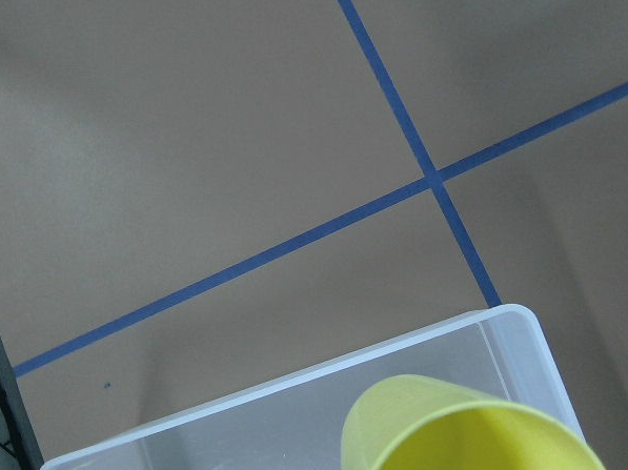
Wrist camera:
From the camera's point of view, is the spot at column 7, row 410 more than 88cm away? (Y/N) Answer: Y
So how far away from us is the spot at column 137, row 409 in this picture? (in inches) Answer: 16.1in.
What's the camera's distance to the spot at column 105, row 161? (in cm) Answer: About 43.2cm.
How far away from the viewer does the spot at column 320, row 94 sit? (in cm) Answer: Somewhere near 40.7cm.
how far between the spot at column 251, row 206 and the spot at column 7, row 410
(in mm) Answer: Roughly 1163mm in a straight line.
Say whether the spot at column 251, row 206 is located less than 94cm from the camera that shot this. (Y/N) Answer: Y
